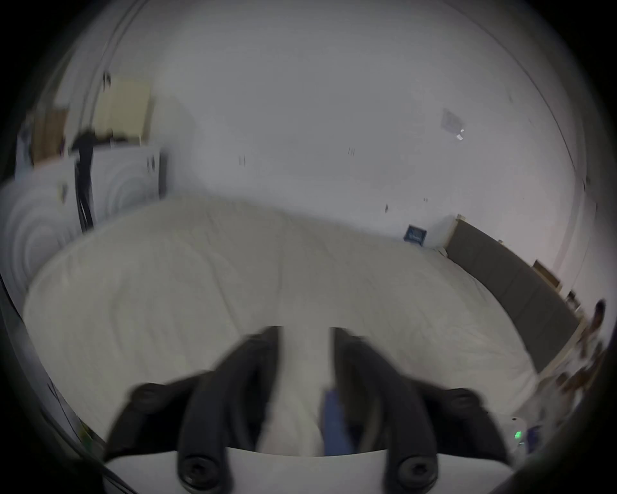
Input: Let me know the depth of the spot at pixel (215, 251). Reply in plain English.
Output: The z-distance from the camera to the spot at pixel (215, 251) is 51.7 cm.
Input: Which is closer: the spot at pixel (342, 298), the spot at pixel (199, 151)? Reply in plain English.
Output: When the spot at pixel (342, 298) and the spot at pixel (199, 151) are compared by distance to the camera, the closer is the spot at pixel (342, 298).
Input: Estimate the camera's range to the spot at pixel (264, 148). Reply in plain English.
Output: From the viewpoint of this photo, the spot at pixel (264, 148) is 98.2 cm away.
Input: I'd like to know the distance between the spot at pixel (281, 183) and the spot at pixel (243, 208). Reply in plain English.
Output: The distance of the spot at pixel (281, 183) from the spot at pixel (243, 208) is about 30.2 cm.
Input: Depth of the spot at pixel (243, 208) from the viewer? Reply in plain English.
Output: In this image, the depth of the spot at pixel (243, 208) is roughly 92.5 cm.
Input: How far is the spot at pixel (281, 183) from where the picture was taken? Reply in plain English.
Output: The spot at pixel (281, 183) lies at roughly 107.7 cm from the camera.
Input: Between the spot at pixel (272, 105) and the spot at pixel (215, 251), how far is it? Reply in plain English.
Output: Going straight from the spot at pixel (215, 251) to the spot at pixel (272, 105) covers 92.6 cm.
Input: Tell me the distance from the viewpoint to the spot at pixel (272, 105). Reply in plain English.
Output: The spot at pixel (272, 105) appears at a camera distance of 86.4 cm.
